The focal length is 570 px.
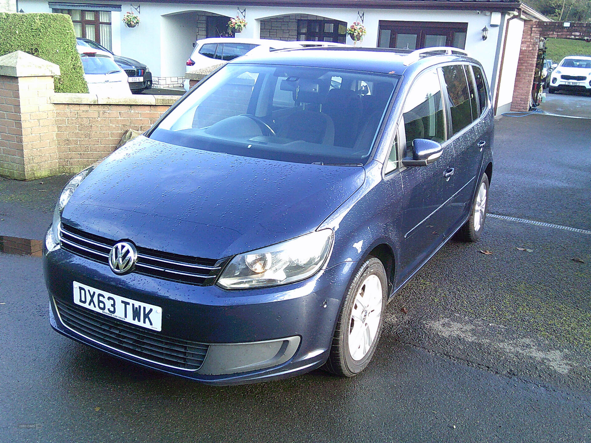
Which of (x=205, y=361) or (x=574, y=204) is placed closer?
(x=205, y=361)

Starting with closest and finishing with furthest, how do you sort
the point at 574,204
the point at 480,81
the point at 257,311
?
the point at 257,311, the point at 480,81, the point at 574,204

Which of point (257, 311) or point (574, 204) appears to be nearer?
point (257, 311)

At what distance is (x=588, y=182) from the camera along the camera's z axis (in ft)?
29.6

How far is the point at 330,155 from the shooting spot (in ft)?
10.9

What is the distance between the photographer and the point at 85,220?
2822 mm

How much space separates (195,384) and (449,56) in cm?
333

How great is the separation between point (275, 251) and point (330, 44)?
3.92m

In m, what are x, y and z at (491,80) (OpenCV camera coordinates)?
(5.90, -4.26, 17.06)

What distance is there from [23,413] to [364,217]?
193 cm

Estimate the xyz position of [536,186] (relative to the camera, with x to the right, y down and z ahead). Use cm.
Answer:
(366, -54, 862)

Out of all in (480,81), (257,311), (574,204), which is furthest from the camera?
(574,204)

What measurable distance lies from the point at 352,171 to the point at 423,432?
1385 mm

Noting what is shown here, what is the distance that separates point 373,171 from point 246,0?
1903 cm

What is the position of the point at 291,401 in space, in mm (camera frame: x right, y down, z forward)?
(-23, 930, 2938)

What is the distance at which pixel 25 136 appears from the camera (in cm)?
685

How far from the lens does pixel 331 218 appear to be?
9.05 ft

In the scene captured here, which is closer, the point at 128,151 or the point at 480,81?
the point at 128,151

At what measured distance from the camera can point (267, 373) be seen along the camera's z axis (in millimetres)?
2635

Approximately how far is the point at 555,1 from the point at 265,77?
5517 cm

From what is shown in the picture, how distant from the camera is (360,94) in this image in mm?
3695

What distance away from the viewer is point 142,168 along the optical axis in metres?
3.23

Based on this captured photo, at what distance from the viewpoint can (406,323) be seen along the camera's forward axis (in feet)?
12.8
